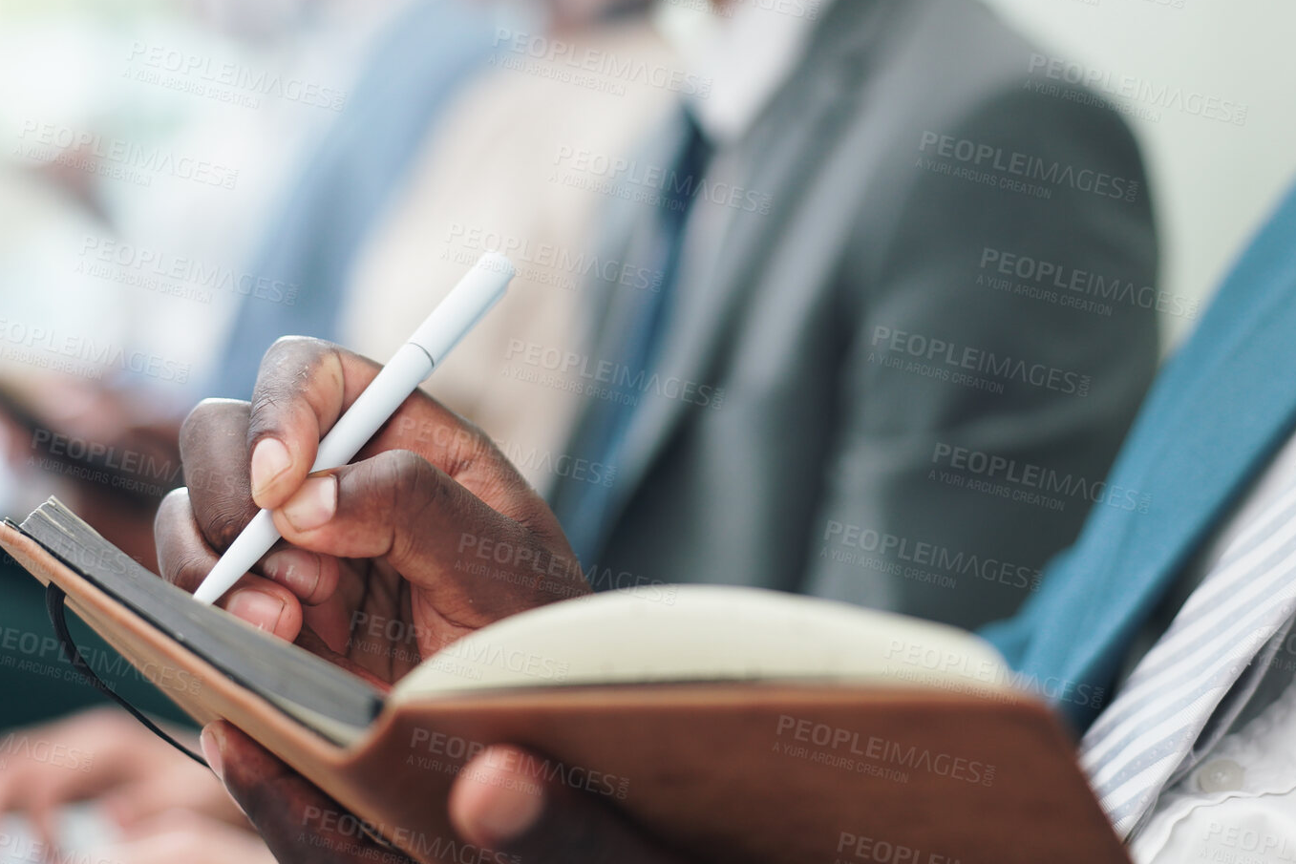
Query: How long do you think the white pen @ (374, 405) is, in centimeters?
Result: Somewhere around 13.5 cm.
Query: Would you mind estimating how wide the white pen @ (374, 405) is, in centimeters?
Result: Just about 1.0 cm.
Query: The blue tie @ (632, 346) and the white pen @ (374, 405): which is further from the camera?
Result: The blue tie.
